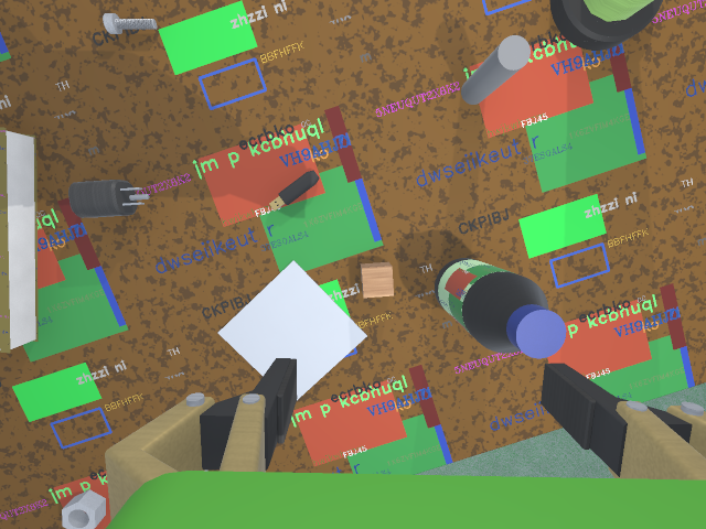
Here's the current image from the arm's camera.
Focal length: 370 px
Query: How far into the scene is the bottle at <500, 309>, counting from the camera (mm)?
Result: Approx. 241 millimeters.
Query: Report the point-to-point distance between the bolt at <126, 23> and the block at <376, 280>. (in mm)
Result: Approx. 306 millimeters.
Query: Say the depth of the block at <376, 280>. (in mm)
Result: Approx. 332 millimeters.
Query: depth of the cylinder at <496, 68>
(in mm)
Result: Approx. 265 millimeters.
